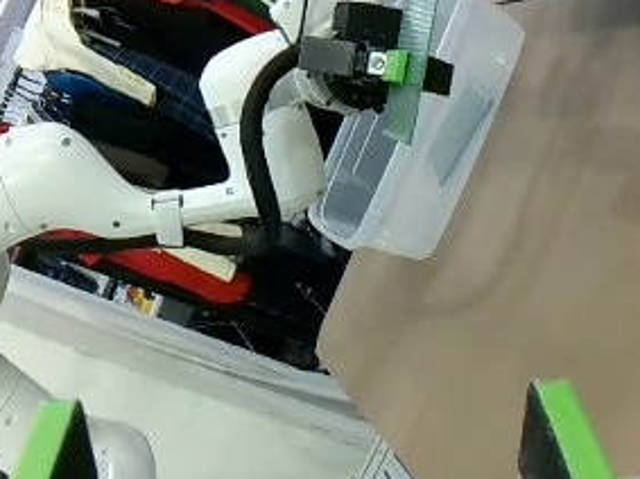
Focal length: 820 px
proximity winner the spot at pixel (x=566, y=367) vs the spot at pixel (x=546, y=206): The spot at pixel (x=566, y=367)
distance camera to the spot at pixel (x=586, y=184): 0.696 meters
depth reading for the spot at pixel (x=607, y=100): 0.708 meters
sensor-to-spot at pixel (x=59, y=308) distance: 1.931 meters
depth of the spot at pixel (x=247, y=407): 2.004 meters
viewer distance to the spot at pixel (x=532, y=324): 0.695 meters
